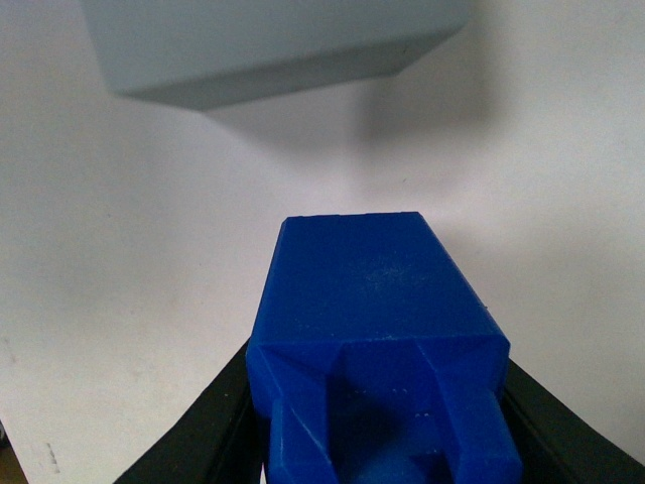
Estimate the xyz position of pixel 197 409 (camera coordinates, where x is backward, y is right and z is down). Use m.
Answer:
(-0.069, -0.022, 0.028)

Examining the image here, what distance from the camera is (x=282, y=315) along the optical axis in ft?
0.24

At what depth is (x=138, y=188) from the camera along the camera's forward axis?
0.19 metres

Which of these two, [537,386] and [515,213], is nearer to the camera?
[537,386]

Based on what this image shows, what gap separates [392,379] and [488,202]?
15.5 cm

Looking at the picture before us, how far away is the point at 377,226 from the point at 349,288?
34mm

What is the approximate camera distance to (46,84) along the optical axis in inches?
6.87

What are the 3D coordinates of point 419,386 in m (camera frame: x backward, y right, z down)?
(-0.068, 0.017, 0.024)

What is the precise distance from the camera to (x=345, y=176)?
0.629ft

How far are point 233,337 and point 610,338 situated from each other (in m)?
0.21

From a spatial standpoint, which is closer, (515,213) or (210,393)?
(210,393)

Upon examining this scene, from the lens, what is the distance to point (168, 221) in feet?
0.63

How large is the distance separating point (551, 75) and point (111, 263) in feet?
0.75

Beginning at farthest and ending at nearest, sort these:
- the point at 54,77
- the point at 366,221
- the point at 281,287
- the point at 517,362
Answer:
the point at 517,362 > the point at 54,77 > the point at 366,221 > the point at 281,287

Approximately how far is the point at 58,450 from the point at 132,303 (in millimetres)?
99

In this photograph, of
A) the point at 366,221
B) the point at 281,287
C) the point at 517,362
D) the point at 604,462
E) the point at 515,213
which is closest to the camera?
the point at 604,462

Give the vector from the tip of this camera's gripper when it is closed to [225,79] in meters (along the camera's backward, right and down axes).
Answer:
(-0.012, -0.035, -0.070)

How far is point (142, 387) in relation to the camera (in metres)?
0.21

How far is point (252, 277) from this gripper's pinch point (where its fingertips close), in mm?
109

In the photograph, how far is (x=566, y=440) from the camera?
0.06 meters

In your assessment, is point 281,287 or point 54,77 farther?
point 54,77

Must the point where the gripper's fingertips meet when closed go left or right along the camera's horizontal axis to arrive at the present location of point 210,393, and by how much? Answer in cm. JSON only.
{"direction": "left", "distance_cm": 2.8}

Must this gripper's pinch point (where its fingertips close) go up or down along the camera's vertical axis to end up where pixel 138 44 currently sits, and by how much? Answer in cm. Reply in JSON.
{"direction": "up", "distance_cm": 7.3}

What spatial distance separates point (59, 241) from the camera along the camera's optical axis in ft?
0.62

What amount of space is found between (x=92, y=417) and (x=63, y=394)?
0.02 metres

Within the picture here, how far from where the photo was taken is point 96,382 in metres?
0.21

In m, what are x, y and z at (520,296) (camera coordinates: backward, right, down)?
(-0.213, 0.105, 0.027)
